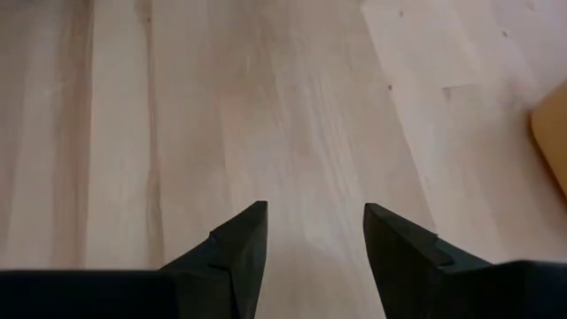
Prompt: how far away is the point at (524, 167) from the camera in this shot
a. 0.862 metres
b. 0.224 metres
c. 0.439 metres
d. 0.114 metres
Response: b

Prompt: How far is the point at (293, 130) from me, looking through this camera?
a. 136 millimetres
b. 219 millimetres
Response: b

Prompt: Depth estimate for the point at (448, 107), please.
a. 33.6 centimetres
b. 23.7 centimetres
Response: b

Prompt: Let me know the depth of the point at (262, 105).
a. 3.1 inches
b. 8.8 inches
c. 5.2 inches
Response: b

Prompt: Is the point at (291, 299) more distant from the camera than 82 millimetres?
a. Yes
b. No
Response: a

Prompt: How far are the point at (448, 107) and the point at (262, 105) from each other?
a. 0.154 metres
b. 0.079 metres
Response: a

